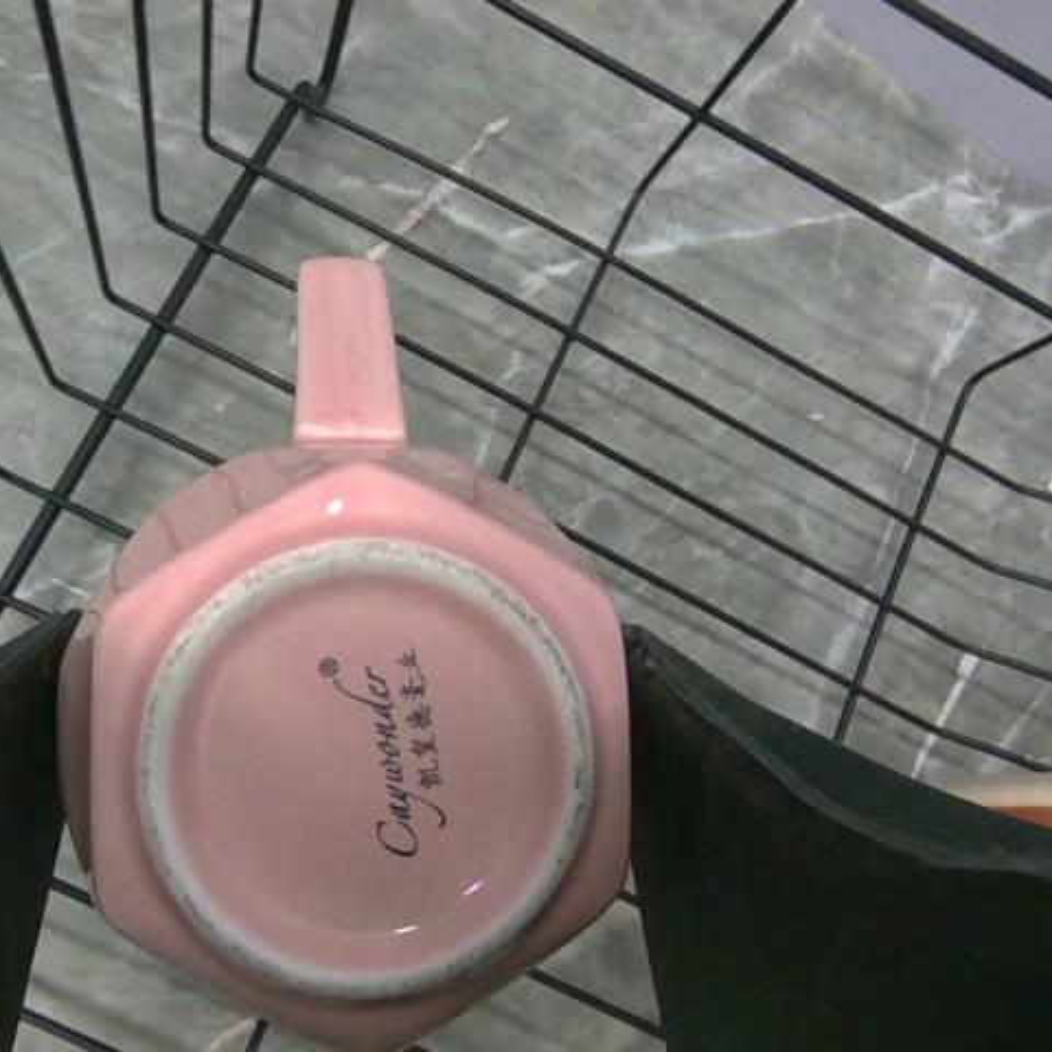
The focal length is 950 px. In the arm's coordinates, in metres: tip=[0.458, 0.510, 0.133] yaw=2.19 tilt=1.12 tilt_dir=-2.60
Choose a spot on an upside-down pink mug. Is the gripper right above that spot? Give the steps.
Upside-down pink mug: pixel (349, 757)
Where the gripper would land: (348, 641)
Gap right in the image ~ -0.004 m
Gap up in the image ~ -0.018 m
Image right, in the arm's axes = (cos(yaw), sin(yaw)) = (cos(2.19), sin(2.19)) = (-0.580, 0.814)
Image up, in the arm's axes = (-sin(yaw), cos(yaw)) = (-0.814, -0.580)
Move = gap right * image right + gap up * image up = -0.004 * (-0.580, 0.814) + (-0.018) * (-0.814, -0.580) = (0.017, 0.007) m
Goal = tip + move = (0.458, 0.510) + (0.017, 0.007) = (0.475, 0.517) m
Length of the move = sqrt(0.017**2 + 0.007**2) = 0.018 m
Lined up (within 0.02 m)? 0.018 < 0.02, so yes
